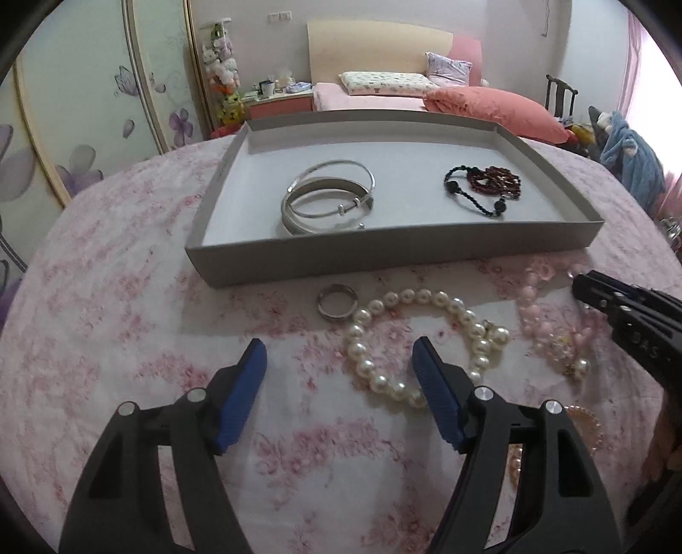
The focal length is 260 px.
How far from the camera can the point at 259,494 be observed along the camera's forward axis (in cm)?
8.0

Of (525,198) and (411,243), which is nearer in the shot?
(411,243)

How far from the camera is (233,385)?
73mm

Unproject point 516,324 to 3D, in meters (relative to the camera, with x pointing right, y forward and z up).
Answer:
(0.104, 0.128, -0.027)

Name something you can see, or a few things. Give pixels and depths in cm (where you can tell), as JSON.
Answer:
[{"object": "silver bangles", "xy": [328, 198]}, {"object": "pearl bracelet", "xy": [357, 350]}, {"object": "silver ring", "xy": [336, 301]}, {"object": "grey cardboard tray", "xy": [397, 252], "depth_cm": 14.1}]

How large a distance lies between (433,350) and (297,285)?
8.3 centimetres

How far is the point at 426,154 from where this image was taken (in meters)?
0.249

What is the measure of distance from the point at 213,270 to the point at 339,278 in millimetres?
73

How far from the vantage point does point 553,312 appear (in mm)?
130

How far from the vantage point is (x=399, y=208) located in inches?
7.43

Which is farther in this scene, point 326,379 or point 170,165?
point 170,165

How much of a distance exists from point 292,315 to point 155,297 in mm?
100

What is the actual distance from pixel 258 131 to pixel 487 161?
0.266 m

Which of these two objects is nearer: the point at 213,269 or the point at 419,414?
the point at 419,414

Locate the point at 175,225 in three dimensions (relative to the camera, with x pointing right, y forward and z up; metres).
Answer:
(-0.142, 0.190, 0.046)

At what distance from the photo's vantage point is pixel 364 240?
0.130 m

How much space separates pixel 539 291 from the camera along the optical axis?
0.141 m

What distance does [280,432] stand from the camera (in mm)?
100
